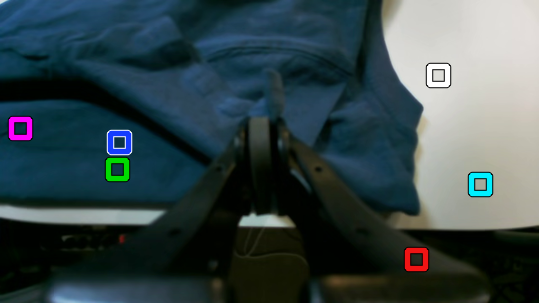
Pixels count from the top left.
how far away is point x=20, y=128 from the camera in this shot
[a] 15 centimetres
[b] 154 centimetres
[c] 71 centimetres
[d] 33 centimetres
[a]
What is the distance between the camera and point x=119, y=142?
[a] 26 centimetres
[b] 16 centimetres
[b]
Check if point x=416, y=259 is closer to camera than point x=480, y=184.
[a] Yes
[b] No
[a]
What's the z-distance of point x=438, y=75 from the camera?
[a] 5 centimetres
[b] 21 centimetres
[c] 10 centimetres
[b]
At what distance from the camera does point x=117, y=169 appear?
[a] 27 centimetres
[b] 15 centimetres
[b]
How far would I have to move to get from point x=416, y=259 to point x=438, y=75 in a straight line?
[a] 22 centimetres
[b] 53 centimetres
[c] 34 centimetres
[a]
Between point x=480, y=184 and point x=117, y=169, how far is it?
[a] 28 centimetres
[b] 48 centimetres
[a]
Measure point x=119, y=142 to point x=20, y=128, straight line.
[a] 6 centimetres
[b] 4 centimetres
[a]
